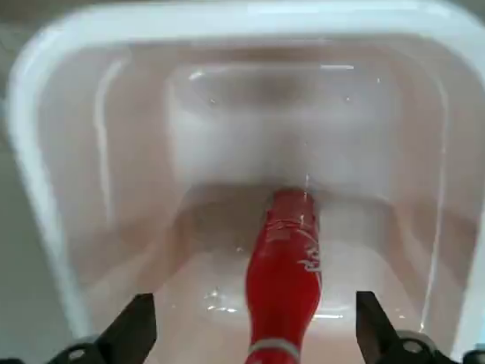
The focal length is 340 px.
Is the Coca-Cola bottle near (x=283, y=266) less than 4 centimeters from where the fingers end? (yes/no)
no
